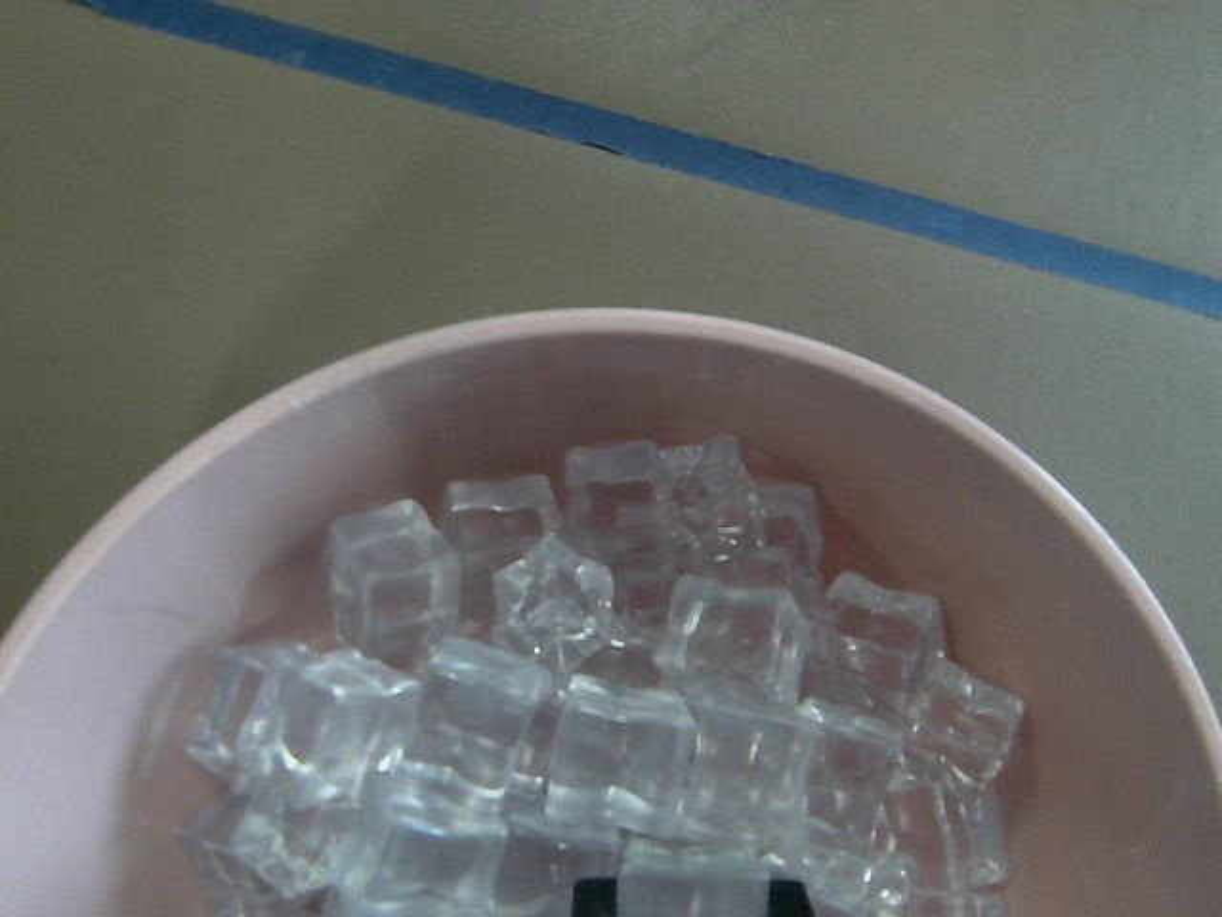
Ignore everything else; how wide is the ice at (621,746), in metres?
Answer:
0.026 metres
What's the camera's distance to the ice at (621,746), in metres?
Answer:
Maybe 0.168 metres.
